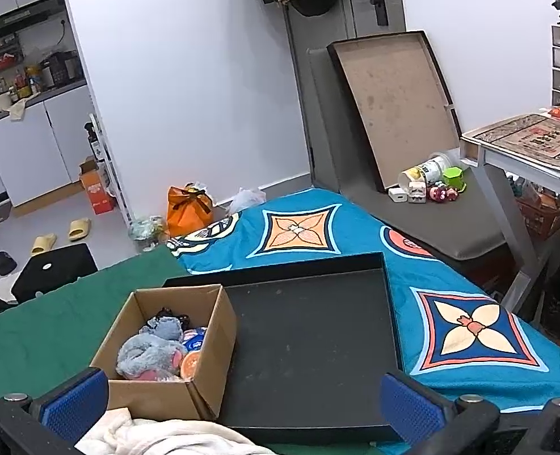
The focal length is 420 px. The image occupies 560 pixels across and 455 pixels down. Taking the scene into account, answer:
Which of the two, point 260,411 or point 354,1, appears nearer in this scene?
point 260,411

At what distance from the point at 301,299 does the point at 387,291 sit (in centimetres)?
14.0

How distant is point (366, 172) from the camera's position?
1.081m

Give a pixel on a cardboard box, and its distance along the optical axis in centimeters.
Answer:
[151, 397], 44.3 centimeters

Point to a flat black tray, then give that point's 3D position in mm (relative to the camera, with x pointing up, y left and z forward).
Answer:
[310, 343], at (-166, -46, 593)

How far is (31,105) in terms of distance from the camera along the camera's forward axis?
234.8cm

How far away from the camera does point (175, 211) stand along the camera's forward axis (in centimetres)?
170.4

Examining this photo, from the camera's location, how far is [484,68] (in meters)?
0.972

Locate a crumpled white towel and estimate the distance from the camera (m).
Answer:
(207,449), 0.392 m

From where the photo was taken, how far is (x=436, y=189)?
951mm

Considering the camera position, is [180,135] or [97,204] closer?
[180,135]

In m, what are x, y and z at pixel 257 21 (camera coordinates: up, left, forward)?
(0.908, 0.083, 1.707)

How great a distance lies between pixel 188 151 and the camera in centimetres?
179.9

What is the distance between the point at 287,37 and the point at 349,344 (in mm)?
1596

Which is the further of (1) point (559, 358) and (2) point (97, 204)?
(2) point (97, 204)

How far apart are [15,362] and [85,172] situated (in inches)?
69.32

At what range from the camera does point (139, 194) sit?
177.0 centimetres

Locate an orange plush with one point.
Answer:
(190,363)

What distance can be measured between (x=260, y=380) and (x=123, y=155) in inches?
54.92

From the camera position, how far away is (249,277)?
0.744 meters

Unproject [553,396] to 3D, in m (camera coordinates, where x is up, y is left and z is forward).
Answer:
(-0.196, -0.346, 0.414)
